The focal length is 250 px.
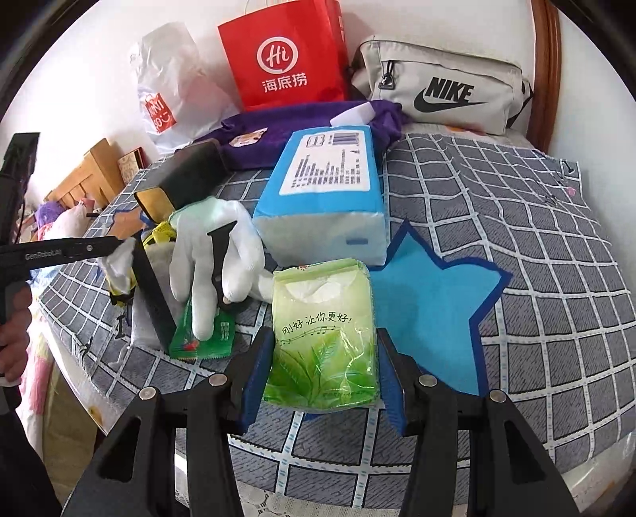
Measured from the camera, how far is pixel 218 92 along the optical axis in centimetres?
40.0

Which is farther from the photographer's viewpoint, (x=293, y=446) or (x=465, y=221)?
(x=465, y=221)

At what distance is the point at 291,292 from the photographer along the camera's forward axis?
12.1 cm

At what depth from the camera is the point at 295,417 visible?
0.403 ft

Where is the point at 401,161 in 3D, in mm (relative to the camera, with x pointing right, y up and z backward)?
(99, 137, -276)

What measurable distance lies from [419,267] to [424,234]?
0.126ft

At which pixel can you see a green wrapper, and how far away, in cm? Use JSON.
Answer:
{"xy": [222, 337], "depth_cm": 15.6}

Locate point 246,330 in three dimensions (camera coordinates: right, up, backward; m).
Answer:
(-0.054, -0.043, -0.165)

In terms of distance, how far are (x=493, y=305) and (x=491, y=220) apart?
0.303ft

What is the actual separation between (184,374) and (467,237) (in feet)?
0.817

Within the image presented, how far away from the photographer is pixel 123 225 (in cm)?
30.9

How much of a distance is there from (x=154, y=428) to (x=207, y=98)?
1.874 feet

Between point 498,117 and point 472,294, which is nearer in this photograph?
point 472,294

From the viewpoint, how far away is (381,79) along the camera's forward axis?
1.124 feet

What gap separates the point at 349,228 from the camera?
0.515 ft

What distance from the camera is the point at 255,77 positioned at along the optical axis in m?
0.373

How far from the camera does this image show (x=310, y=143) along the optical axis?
213mm

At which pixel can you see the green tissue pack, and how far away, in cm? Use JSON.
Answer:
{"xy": [324, 338], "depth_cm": 10.7}

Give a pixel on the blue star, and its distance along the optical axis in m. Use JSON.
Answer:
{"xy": [429, 302], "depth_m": 0.153}

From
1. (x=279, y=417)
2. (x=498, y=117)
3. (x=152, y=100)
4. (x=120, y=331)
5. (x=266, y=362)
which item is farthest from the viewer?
(x=152, y=100)
